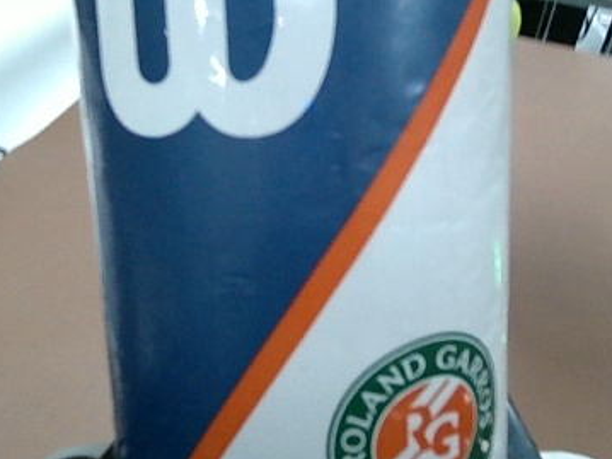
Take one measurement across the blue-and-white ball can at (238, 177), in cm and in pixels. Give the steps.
Actual size ≈ 6.6 cm
Edges: (92, 194), (509, 148)
Size in pixels = √((509 − 92)² + (194 − 148)²) = 420 px
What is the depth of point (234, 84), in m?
0.088
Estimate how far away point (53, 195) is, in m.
0.645
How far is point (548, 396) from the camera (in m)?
0.531
